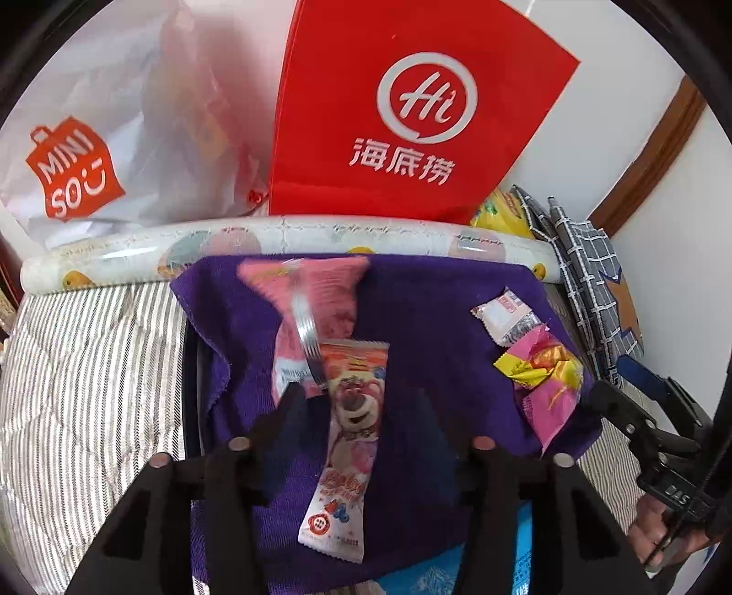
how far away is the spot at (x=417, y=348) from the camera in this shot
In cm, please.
From where the picture was taken, the spot at (x=417, y=348) is about 21.7 cm away.
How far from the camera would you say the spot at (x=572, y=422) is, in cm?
From where the picture was taken, the spot at (x=572, y=422) is about 20.5 cm away.
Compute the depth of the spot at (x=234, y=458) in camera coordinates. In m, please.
The range from the camera to the spot at (x=234, y=458) is 0.067 m.
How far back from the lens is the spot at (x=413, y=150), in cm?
Measured from the camera, the spot at (x=413, y=150) is 21.0 cm away.
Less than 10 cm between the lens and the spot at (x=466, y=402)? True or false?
false
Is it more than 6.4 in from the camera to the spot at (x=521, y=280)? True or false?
true
